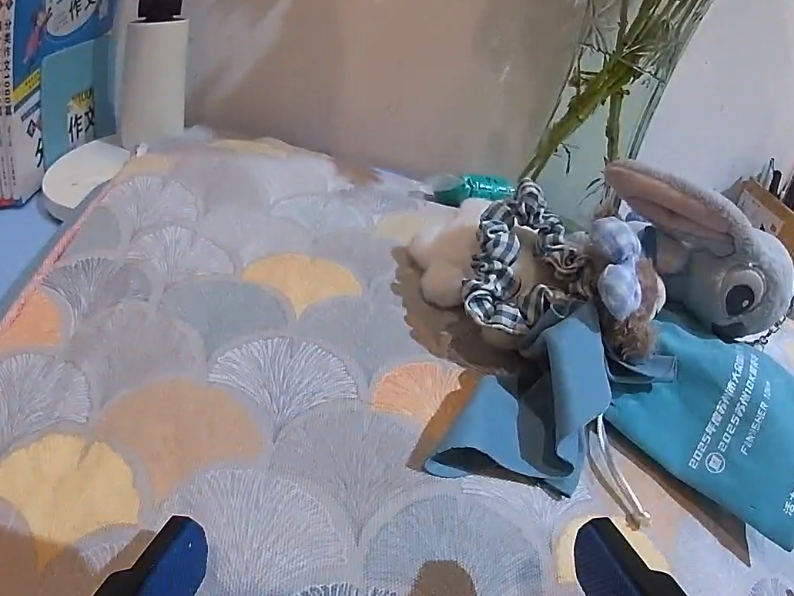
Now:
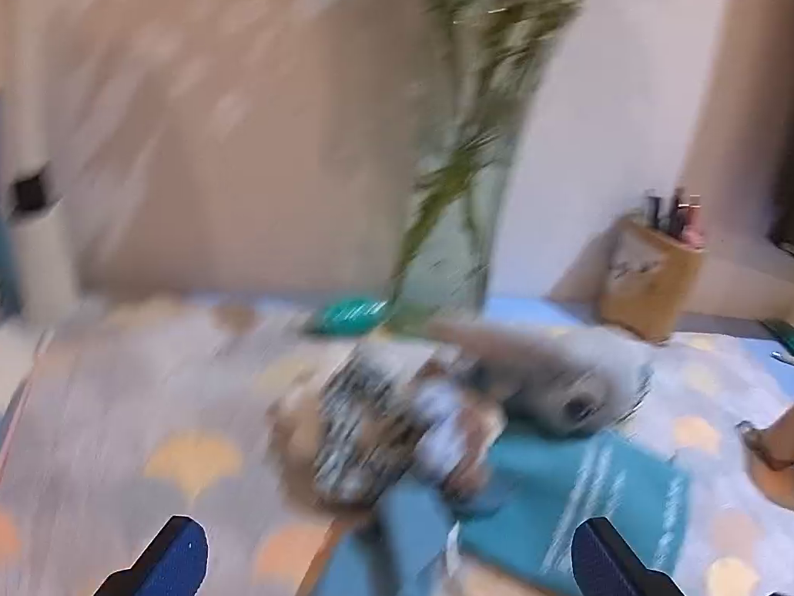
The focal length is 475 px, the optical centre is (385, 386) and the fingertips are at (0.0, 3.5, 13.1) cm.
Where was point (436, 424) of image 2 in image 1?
[622, 259]
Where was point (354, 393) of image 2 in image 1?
[515, 226]
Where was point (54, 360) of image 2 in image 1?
[148, 164]
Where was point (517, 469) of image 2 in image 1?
[674, 349]
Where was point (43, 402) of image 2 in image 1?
[127, 197]
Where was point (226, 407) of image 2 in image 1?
[345, 238]
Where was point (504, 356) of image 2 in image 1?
[685, 216]
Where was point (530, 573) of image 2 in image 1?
[677, 468]
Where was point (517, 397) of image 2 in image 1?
[680, 275]
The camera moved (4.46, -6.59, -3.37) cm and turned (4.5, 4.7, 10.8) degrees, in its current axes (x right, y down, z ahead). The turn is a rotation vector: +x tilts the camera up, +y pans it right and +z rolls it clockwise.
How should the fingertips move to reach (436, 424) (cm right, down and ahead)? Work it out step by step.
Same point in image 1: (622, 259)
Lens distortion: too large to triangulate
Depth by eye ≈ 20.1 cm
Right of the camera = (x - centre x) × depth / focal length = (436 - 385) × 20.1 / 475 = 2.2 cm
Down from the camera = (y - centre y) × depth / focal length = (424 - 386) × 20.1 / 475 = 1.6 cm
Offset = (right, down, depth) - fingertips = (2.2, 1.6, 20.1) - (0.0, 3.5, 13.1) = (2.2, -1.9, 7.0) cm
If I closed now, would that point be between the fingertips? no
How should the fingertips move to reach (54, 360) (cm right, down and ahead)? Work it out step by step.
Same point in image 1: (148, 164)
Lens distortion: too large to triangulate
Depth by eye ≈ 26.2 cm
Right of the camera ≈ -22.2 cm
Down from the camera ≈ -1.7 cm
Offset = (right, down, depth) - fingertips = (-22.2, -1.7, 26.2) - (0.0, 3.5, 13.1) = (-22.2, -5.2, 13.1) cm
If I closed now, would that point be between the fingertips? no
